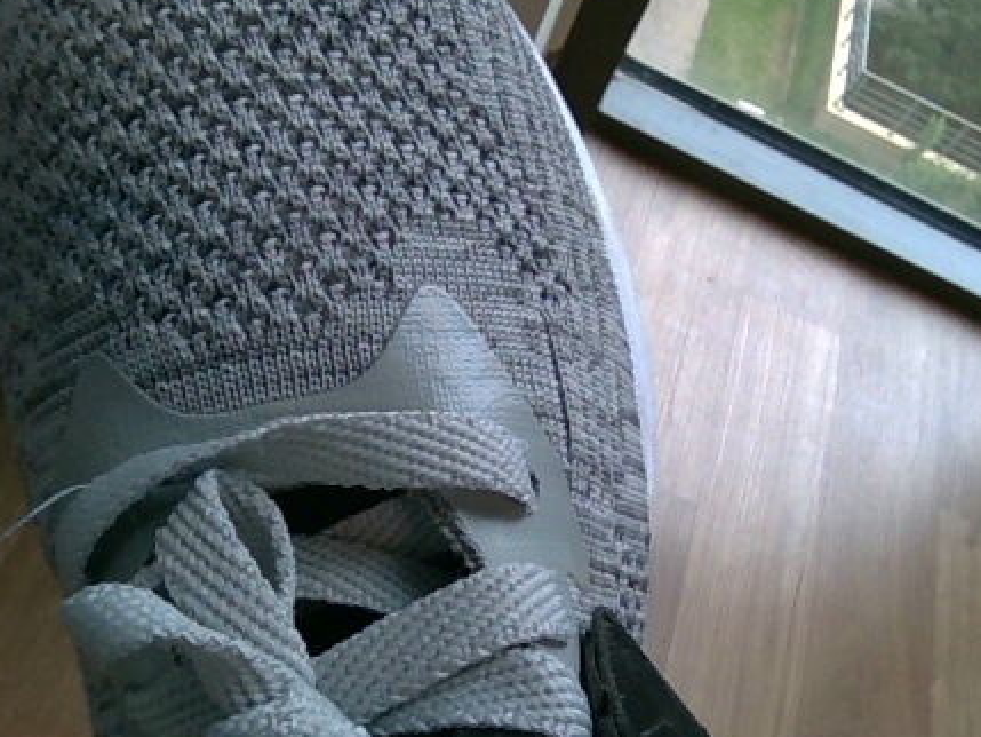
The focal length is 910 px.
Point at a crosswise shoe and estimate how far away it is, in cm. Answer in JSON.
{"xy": [314, 337], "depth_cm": 9.3}
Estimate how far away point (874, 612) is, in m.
0.782
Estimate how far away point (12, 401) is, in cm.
11.1
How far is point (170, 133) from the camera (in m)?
0.101
